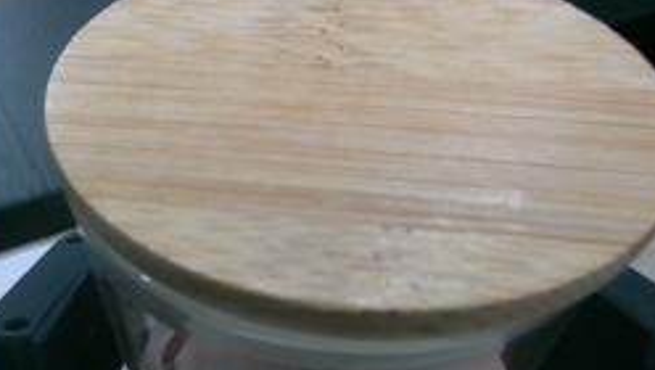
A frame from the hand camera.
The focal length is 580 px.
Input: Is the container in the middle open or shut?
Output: It looks shut, with its lid resting on top.
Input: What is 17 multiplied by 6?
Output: 17 multiplied by 6 is 102.
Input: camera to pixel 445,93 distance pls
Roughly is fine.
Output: roughly 72 mm
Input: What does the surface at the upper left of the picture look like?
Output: It is a dark, nearly black surface, slightly out of focus.
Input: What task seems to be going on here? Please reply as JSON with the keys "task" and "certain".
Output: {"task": "possibly gripping or approaching a lidded container", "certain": false}
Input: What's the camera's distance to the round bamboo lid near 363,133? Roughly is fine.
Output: roughly 65 mm
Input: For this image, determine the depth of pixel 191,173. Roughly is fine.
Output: roughly 58 mm
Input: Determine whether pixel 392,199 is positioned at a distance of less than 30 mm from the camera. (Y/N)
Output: N
